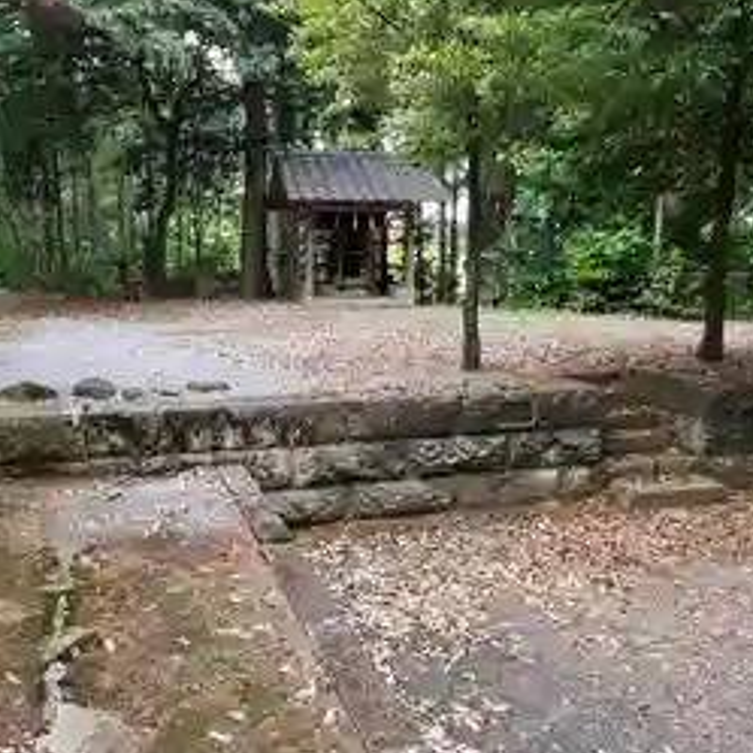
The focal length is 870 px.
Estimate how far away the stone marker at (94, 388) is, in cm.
460.7
